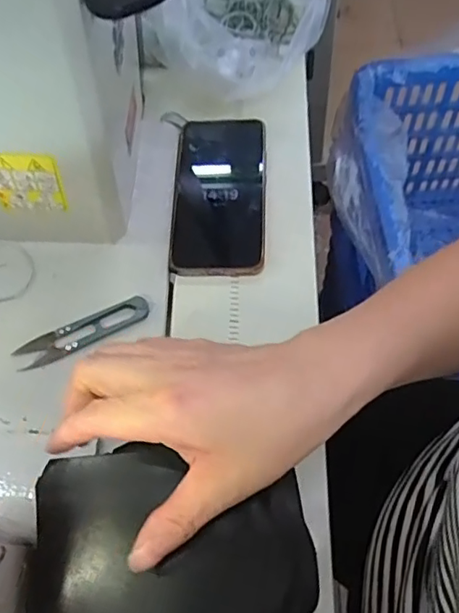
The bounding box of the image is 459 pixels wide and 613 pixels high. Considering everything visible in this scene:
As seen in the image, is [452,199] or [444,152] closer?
[444,152]

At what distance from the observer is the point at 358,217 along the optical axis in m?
0.707

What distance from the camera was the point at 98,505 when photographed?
0.981 feet

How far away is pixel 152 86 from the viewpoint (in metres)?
0.547

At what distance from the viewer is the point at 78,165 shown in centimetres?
38.3

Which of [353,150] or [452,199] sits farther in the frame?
[452,199]

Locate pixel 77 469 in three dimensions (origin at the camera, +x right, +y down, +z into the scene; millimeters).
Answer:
(-84, 90, 309)

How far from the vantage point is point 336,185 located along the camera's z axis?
0.705m

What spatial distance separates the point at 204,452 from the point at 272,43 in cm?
44.5

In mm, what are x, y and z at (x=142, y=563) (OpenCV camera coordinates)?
(-41, 120, 262)

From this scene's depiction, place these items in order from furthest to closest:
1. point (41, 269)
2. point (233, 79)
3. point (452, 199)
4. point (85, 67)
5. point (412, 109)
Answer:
point (452, 199), point (412, 109), point (233, 79), point (41, 269), point (85, 67)

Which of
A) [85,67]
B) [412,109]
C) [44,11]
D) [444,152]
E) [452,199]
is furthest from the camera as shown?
[452,199]

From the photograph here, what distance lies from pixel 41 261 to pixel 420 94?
0.639 metres

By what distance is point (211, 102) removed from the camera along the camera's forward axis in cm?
51.4

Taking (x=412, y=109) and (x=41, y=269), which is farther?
(x=412, y=109)

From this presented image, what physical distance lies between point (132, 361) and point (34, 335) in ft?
0.522

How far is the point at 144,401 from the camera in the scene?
26.7 centimetres

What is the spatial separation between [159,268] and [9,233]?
0.401ft

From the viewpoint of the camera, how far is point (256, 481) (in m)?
0.270

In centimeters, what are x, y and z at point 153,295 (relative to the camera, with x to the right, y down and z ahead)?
(-6.1, -0.9, 44.5)

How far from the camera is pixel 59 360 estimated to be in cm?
40.8

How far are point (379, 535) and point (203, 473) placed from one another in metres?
0.241

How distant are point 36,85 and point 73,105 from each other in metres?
0.023
